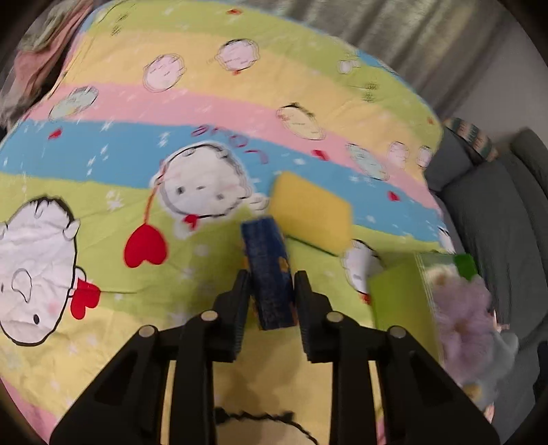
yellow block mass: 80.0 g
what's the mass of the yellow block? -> The yellow block's mass is 80.0 g.
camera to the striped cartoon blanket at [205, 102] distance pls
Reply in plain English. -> The photo places the striped cartoon blanket at [205, 102] at a depth of 292 millimetres.
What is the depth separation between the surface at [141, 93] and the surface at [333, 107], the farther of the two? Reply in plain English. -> Compared with the surface at [141, 93], the surface at [333, 107] is farther from the lens by 135 millimetres.
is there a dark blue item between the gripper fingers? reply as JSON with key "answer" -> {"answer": "yes"}
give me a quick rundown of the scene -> A black two-finger gripper is over a colorful striped blanket with cartoon prints, with a dark blue item between its fingers and a yellow block just behind. A green box with soft-looking purple and grey things in it sits on the right. Dark grey cushions and a curtain are in the background.
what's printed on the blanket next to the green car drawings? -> There are no green car drawings on the blanket; it's printed with cartoon baby faces and red hearts.
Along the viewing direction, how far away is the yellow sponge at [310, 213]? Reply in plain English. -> The photo places the yellow sponge at [310, 213] at a depth of 199 millimetres.
